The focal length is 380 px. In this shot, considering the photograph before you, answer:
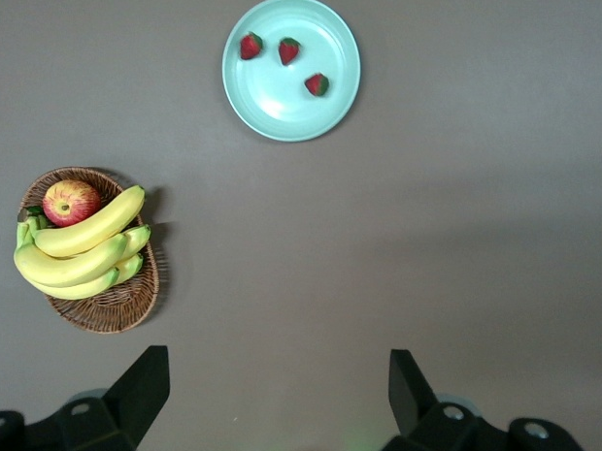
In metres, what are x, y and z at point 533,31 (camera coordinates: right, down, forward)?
(0.335, -0.280, 0.538)

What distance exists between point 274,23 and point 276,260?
358 millimetres

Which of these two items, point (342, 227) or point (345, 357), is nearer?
point (342, 227)

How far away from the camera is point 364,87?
56.4cm

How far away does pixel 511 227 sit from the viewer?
1.931 feet

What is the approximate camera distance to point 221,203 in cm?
60.5

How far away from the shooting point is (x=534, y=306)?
609 millimetres

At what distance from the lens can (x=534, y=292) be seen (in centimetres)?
60.5

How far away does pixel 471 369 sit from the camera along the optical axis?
63.3 centimetres

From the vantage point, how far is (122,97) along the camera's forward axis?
0.584 meters

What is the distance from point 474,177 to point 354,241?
20.9 cm

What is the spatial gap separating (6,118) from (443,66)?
684 mm

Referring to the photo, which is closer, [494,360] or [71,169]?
[71,169]

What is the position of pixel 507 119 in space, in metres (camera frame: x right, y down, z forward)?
(0.310, -0.159, 0.561)

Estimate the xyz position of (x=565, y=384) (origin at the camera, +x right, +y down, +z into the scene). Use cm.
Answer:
(45.0, 27.1, 62.9)

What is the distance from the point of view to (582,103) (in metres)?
0.553

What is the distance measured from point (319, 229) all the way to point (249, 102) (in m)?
0.223

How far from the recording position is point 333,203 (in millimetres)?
596

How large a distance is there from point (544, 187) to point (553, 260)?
11.9 cm

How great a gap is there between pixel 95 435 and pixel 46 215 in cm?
60.0
